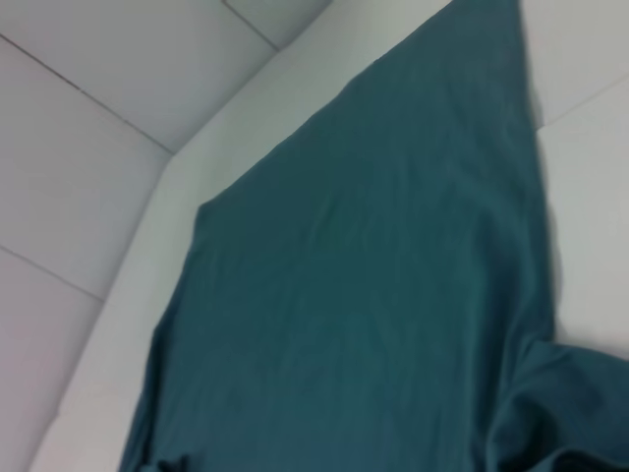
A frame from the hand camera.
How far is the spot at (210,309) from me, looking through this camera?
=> 671 millimetres
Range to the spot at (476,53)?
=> 517 millimetres
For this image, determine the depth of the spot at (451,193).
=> 435 millimetres
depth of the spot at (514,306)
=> 328 millimetres
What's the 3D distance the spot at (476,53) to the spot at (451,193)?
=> 156 millimetres
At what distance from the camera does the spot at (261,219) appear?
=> 698 millimetres
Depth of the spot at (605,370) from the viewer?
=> 264 millimetres
